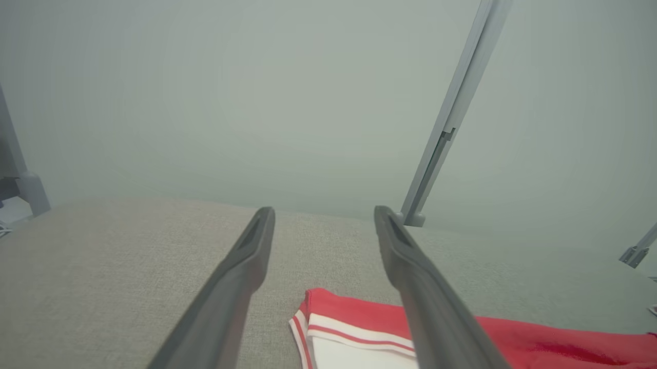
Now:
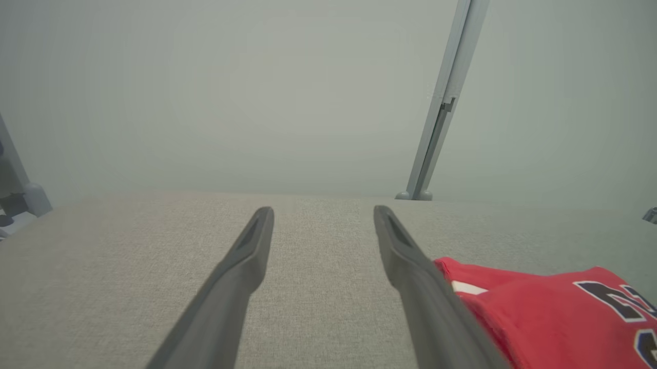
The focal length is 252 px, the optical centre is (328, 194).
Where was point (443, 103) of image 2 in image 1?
[444, 132]
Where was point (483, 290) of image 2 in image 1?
hidden
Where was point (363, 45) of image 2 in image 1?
[374, 70]
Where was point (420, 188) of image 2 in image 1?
[414, 211]
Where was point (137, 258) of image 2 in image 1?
[141, 269]
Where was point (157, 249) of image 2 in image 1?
[161, 261]
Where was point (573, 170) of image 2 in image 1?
[560, 206]
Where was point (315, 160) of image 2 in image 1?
[316, 174]
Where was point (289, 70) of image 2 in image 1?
[300, 86]
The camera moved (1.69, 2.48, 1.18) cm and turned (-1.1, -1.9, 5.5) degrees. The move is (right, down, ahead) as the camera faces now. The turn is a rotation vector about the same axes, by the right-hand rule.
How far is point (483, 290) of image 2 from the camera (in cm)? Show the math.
Same point in image 1: hidden, so can't triangulate
Depth ≈ 20.6 cm
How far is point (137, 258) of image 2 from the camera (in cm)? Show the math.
Same point in image 1: (141, 269)
Lens distortion: small
Without the rotation = (141, 269) rotated by (1.1, 1.9, -5.5) degrees = (162, 279)
Parallax in x = 162 - 137 = 25 px
Pixels from centre = 162 - 328 = -166 px
Depth = (focal length × move right - pixels from centre × move ahead) / parallax = (252 × 1.69 - (-166) × 1.18) / 25 = (425.88 - (-195.88)) / 25 = 621.76 / 25 = 24.9 cm
